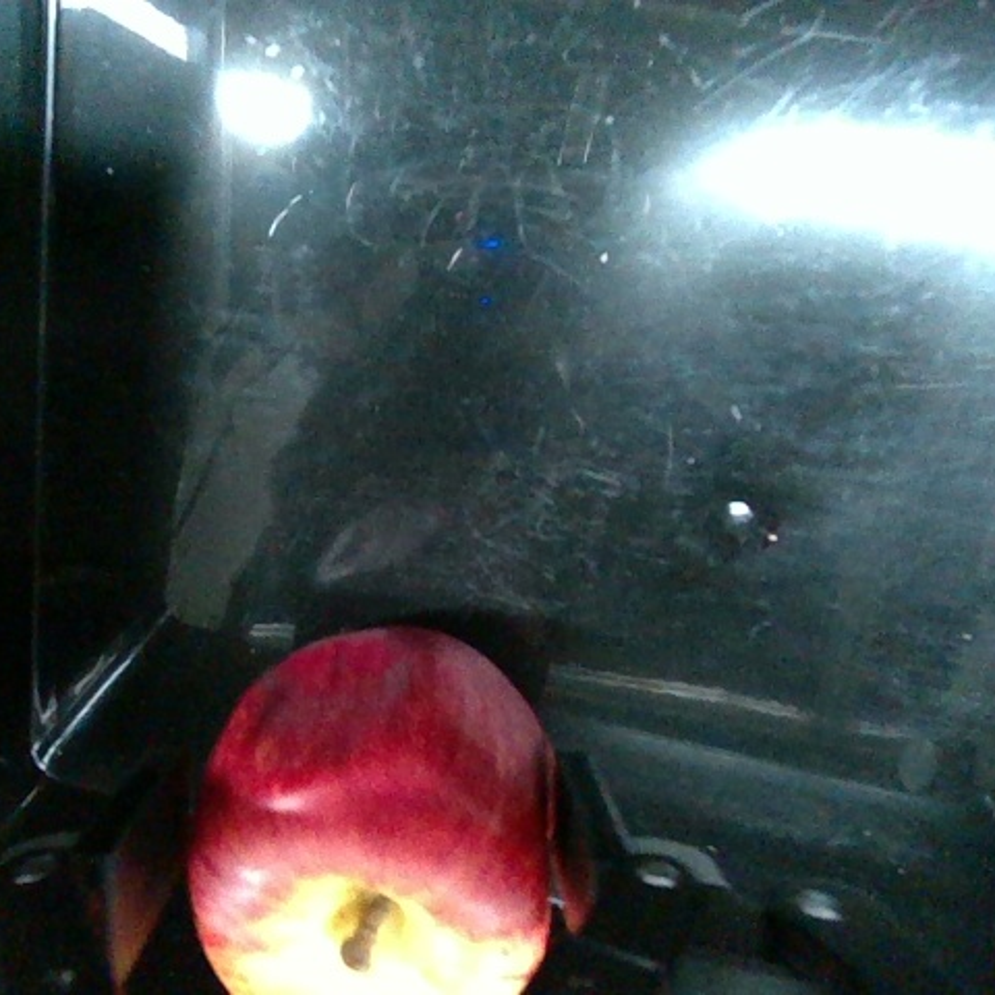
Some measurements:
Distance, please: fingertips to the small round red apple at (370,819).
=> 4.6 centimetres
